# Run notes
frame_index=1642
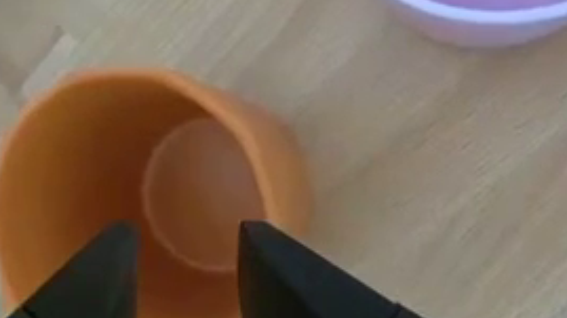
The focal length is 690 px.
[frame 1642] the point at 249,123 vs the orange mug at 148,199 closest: The point at 249,123.
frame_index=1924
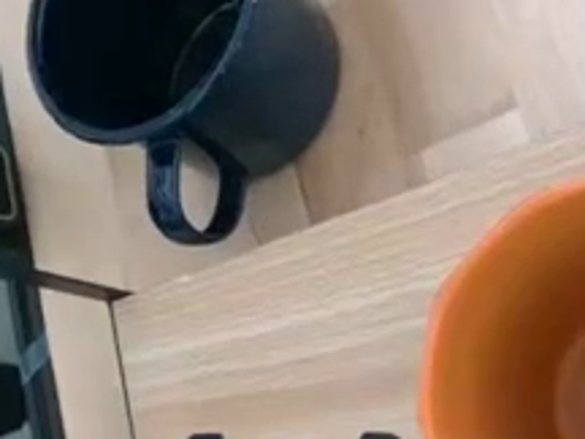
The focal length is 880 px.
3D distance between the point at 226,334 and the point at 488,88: 136 millimetres.
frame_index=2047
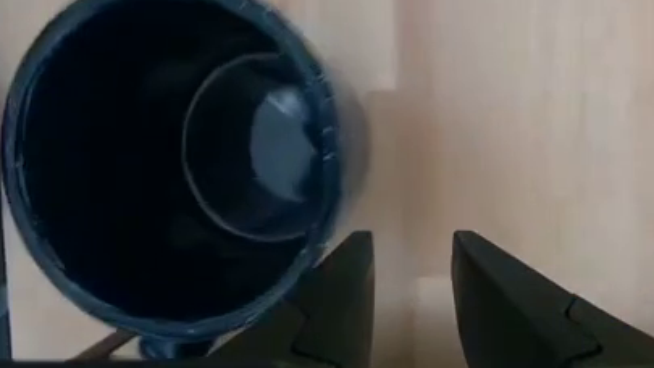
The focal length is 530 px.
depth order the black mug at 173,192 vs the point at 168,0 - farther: The black mug at 173,192.
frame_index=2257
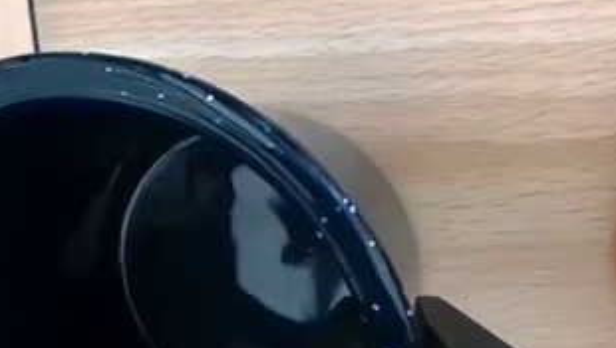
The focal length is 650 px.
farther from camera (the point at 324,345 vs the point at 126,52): The point at 126,52.
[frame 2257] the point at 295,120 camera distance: 170 millimetres.
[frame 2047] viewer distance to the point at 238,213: 232 millimetres.
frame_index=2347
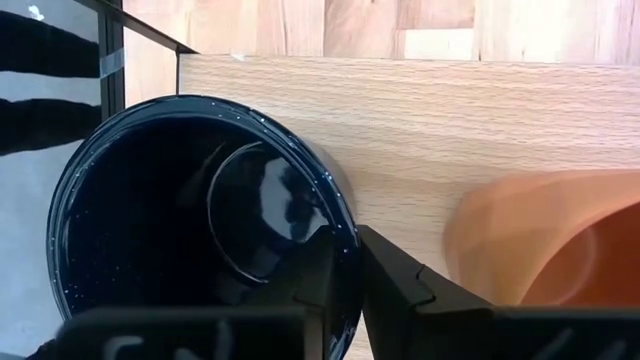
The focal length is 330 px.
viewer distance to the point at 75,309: 106 millimetres.
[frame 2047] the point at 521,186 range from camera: 204 millimetres.
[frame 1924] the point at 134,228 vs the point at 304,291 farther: The point at 134,228.
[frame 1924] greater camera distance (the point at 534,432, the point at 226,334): The point at 226,334.
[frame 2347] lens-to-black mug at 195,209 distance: 147 millimetres.
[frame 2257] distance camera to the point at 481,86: 161 millimetres.
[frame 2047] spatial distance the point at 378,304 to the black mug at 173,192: 97 millimetres.
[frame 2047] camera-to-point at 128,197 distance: 191 millimetres.
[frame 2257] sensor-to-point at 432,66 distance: 163 millimetres.
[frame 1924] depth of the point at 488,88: 344 millimetres.
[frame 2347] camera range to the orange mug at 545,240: 72 millimetres.
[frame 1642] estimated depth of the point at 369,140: 259 millimetres.
